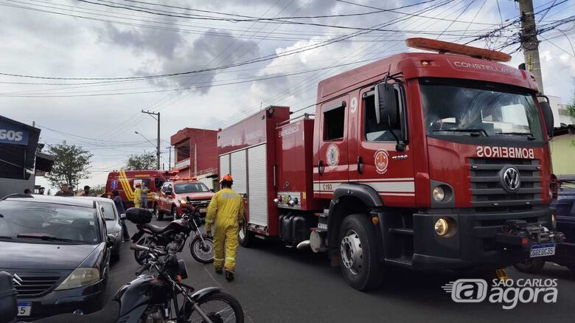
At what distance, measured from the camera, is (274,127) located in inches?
338

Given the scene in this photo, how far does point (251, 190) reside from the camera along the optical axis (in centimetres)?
941

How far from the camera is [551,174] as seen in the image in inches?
215

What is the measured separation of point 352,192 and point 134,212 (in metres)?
2.97

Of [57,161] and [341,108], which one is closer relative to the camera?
[341,108]

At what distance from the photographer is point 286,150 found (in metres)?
8.10

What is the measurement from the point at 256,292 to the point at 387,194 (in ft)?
8.14

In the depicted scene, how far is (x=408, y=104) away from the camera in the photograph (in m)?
5.03

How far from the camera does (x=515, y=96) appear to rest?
5.55 m

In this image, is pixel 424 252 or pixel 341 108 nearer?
pixel 424 252

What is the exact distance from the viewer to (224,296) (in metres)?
3.83

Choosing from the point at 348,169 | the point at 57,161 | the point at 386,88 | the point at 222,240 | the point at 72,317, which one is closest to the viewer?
the point at 72,317

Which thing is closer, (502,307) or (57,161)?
(502,307)

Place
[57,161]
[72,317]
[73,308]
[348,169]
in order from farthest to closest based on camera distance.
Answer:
[57,161] → [348,169] → [73,308] → [72,317]

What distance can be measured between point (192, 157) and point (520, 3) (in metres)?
37.2

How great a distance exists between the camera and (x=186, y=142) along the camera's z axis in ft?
159

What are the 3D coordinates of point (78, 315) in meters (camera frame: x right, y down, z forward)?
(-1.43, 1.06, 2.76)

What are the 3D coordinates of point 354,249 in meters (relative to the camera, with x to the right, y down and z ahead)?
(0.95, 1.24, 5.65)

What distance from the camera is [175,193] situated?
57.7ft

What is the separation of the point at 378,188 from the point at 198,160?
39.1m

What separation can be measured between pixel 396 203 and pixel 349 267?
136 cm

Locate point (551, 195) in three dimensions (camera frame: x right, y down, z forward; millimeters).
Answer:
(3516, 457, 5375)

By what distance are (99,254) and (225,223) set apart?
8.41 feet
